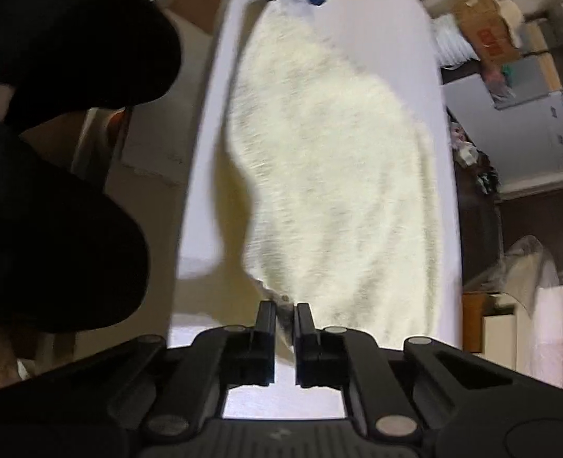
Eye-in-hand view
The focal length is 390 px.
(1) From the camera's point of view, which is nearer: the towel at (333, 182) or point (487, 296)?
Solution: towel at (333, 182)
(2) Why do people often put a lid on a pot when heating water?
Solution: A lid keeps the heat in, so the water boils sooner.
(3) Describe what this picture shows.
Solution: A black gripper is at the edge of a pale cream cloth spread on a white table, with someone's dark-clothed legs on the left and assorted items in the background on the right.
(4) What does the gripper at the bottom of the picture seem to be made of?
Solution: Black plastic or metal
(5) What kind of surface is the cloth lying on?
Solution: It is lying on a smooth white tabletop.
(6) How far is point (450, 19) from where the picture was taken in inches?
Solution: 69.5
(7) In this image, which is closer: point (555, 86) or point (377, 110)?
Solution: point (377, 110)
